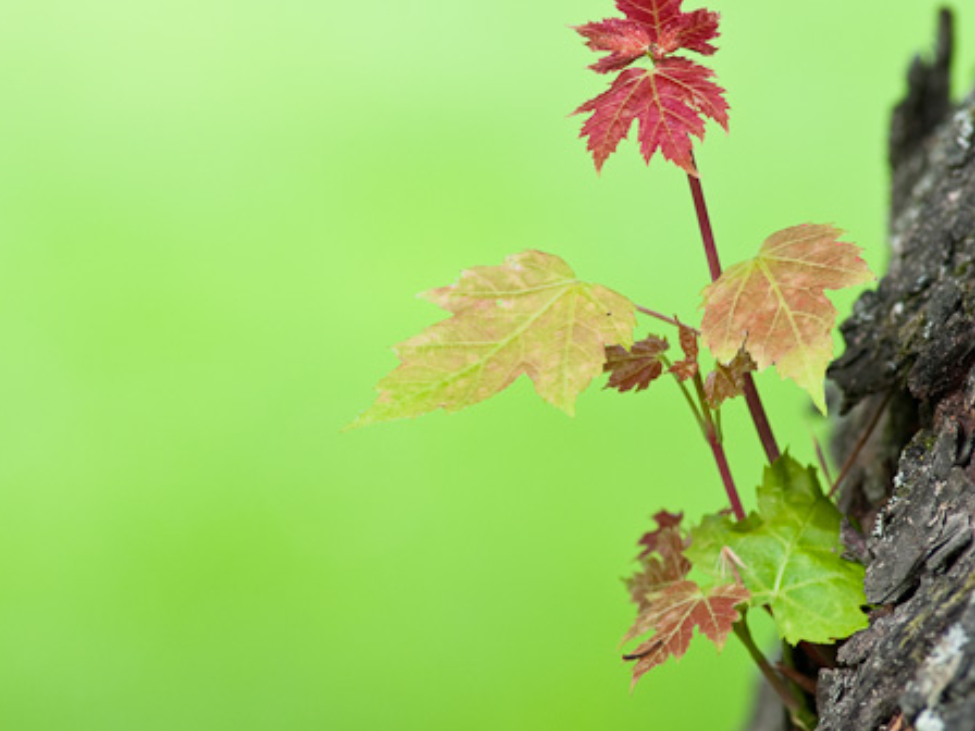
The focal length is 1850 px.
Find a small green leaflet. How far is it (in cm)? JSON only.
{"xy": [505, 338], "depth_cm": 30.6}
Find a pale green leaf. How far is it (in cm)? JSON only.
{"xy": [786, 558], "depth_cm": 31.7}
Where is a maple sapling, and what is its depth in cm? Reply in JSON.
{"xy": [610, 344], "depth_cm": 30.6}
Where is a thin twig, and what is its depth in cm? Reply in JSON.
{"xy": [714, 277], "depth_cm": 31.6}
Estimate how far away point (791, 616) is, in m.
0.310
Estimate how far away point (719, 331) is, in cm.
29.8
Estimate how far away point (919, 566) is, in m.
0.301
